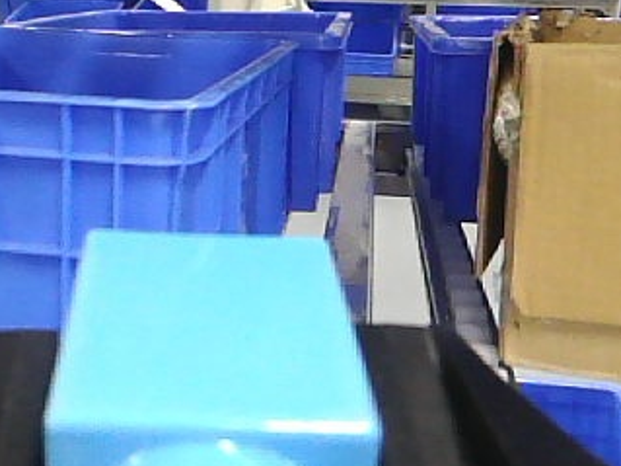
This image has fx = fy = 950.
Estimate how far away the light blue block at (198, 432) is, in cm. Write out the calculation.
Actual span ~ 3.0 cm
Endpoints: (45, 432), (378, 432)
Span in the image = 378 - 45 = 333 px
Distance = focal length * actual span / span in the image = 950 * 3.0 / 333 = 8.6 cm
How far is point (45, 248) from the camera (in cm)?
45.9
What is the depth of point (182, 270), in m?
0.110
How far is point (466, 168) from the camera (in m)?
0.862
